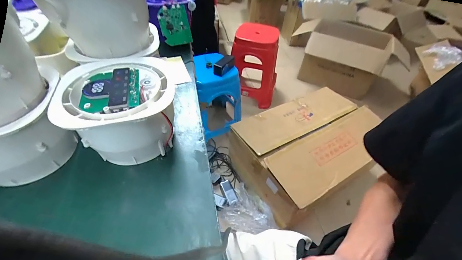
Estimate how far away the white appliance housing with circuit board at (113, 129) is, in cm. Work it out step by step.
Opposite edges: (47, 110), (174, 110)
True span ≈ 17.8 cm
Span in pixels = 174 − 47 = 127 px
Focal length ≈ 210 px
Distance from the camera = focal length × true span / span in pixels = 210 × 17.8 / 127 = 29.4 cm
